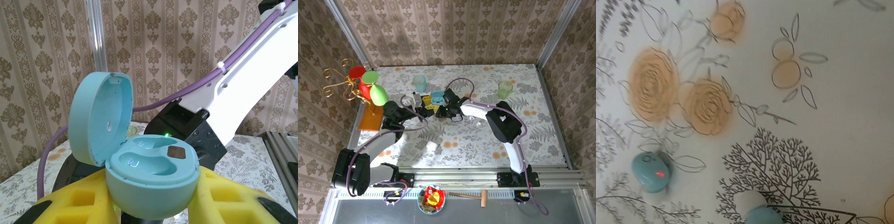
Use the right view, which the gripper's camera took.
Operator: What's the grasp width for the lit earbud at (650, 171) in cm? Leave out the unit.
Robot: 1.6
